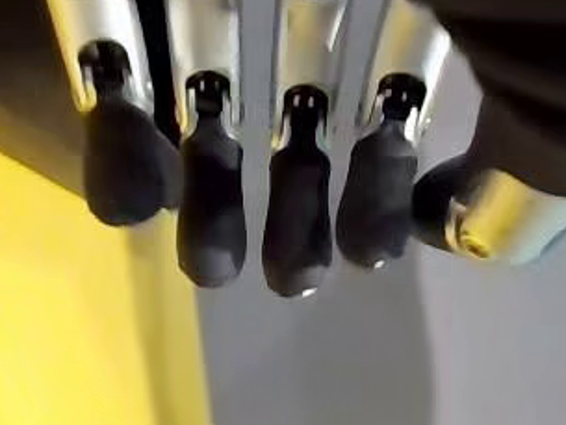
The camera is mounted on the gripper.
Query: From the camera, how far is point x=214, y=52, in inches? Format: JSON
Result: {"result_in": 4.6}
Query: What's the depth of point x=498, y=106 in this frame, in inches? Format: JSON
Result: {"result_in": 3.1}
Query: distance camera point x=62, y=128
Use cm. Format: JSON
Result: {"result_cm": 21.6}
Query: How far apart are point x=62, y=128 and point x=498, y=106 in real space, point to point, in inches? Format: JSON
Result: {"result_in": 6.9}
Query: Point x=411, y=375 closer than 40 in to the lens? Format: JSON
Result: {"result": true}
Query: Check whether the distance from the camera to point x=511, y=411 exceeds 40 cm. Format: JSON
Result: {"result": true}
